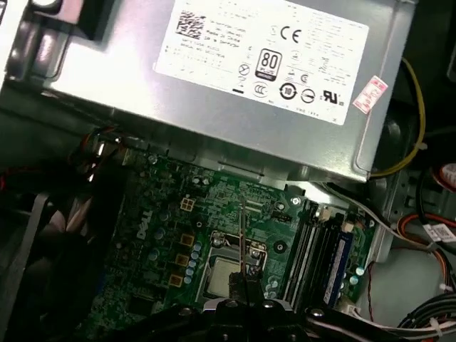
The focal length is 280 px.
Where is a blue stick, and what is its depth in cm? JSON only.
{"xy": [339, 260], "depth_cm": 23.0}
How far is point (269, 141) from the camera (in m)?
0.11
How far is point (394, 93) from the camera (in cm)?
23.9
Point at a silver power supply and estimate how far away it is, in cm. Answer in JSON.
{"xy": [271, 78], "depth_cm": 11.2}
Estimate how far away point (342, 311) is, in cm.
23.3
